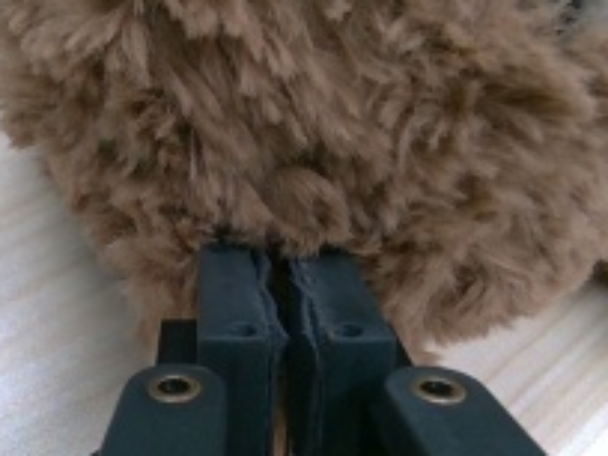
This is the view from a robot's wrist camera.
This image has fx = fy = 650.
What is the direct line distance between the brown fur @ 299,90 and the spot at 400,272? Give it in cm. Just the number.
3.1
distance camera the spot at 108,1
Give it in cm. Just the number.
8.3
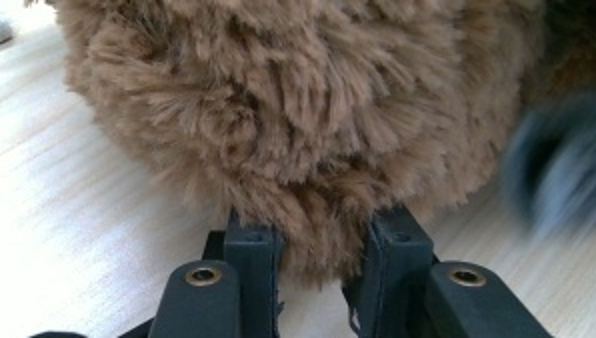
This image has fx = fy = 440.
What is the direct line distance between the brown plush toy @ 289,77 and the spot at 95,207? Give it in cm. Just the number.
9.9
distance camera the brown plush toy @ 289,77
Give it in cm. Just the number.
7.6
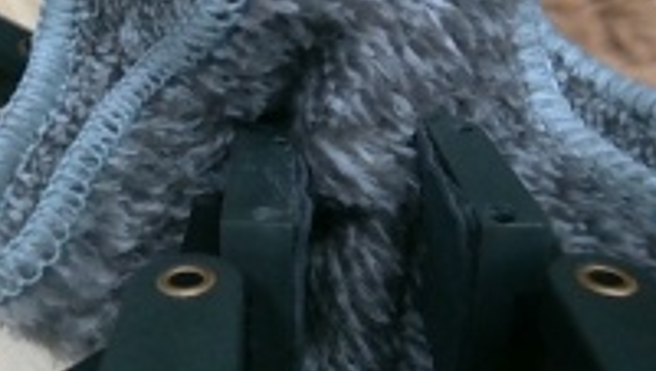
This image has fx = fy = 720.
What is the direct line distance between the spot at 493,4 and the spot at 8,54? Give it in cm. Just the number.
10.8
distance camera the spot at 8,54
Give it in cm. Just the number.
15.4
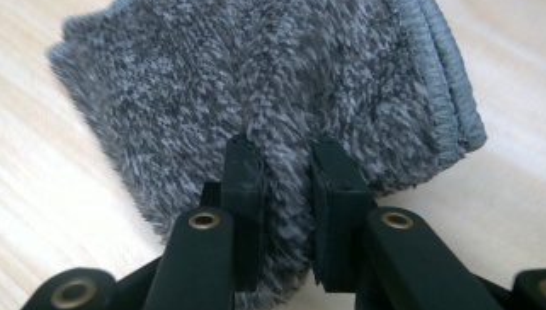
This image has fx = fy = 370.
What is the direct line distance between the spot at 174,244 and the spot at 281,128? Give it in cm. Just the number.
4.0
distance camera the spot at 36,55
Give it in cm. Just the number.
16.7
